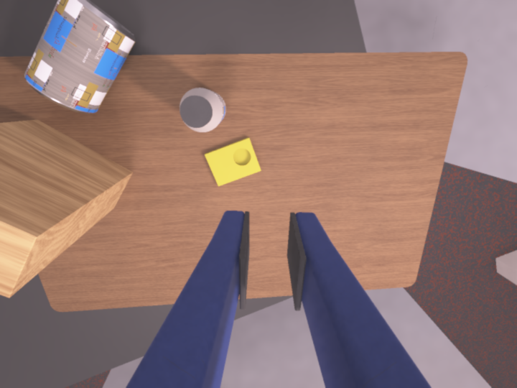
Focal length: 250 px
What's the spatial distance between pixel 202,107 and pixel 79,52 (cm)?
15 centimetres

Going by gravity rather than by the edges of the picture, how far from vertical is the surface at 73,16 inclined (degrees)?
84 degrees

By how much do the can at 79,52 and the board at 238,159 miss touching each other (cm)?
14 centimetres

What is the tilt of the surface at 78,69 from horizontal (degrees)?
29 degrees

